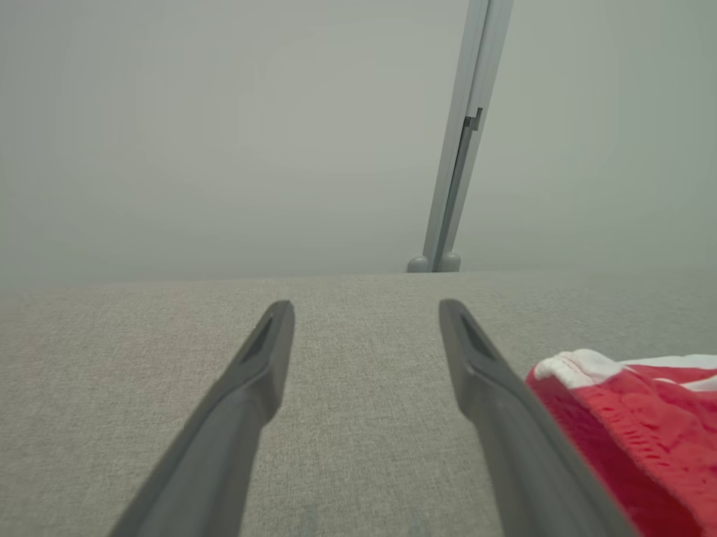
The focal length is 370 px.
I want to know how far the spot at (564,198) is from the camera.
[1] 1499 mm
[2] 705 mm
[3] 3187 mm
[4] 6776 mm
2

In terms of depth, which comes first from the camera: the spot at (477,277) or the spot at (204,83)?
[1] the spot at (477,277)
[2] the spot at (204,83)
1

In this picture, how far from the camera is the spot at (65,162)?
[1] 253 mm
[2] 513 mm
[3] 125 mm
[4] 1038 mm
2

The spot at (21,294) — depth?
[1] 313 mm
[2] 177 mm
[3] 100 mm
1

